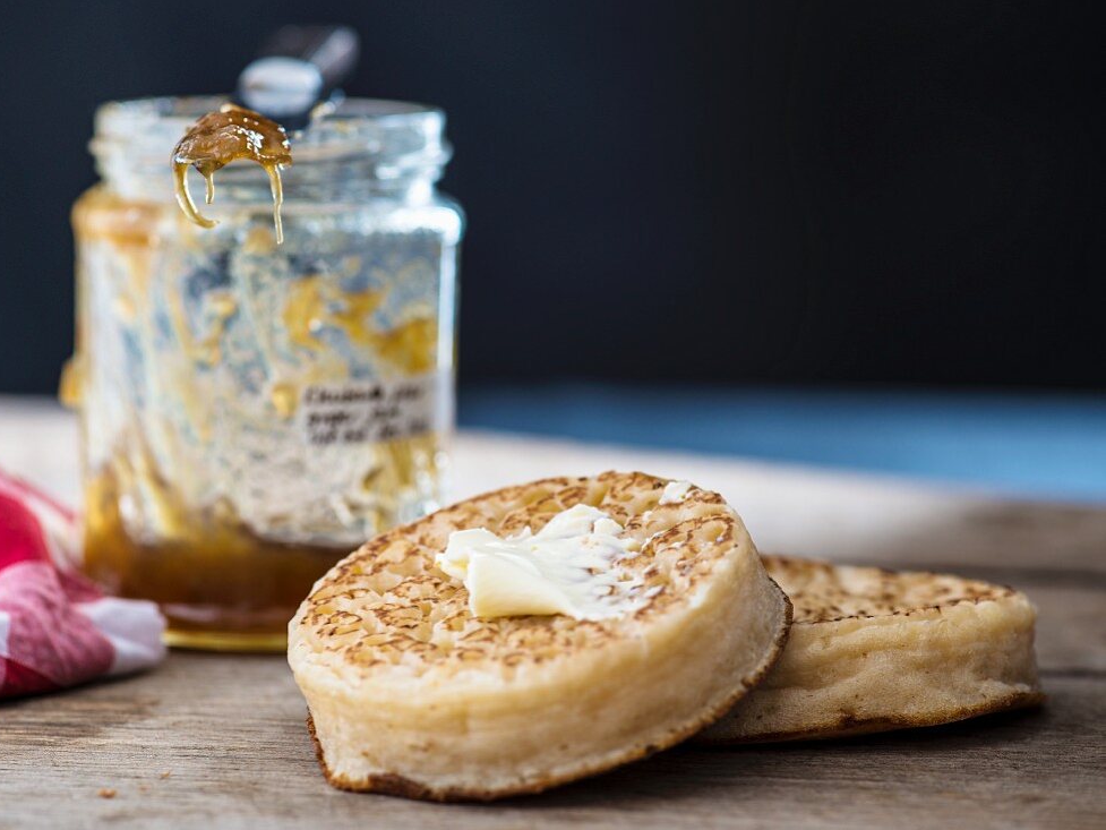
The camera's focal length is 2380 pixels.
<question>Is the browned crumpet top at column 436, row 610 less than 530 mm away from where the picture was taken?
A) Yes
B) No</question>
<answer>A</answer>
<question>Of the melting butter at column 548, row 568 and the white label on jar at column 371, row 410, which is a longer way from the camera?
A) the melting butter
B) the white label on jar</question>
<answer>B</answer>
<question>Find the depth of the glass jar at column 259, row 362.
A) 964 mm
B) 480 mm
C) 1936 mm
D) 3889 mm</question>
<answer>B</answer>
<question>Which has the larger distance to the camera, the toasted crumpet at column 532, row 667 or the jar rim at column 307, row 143?
A) the toasted crumpet
B) the jar rim</question>
<answer>B</answer>
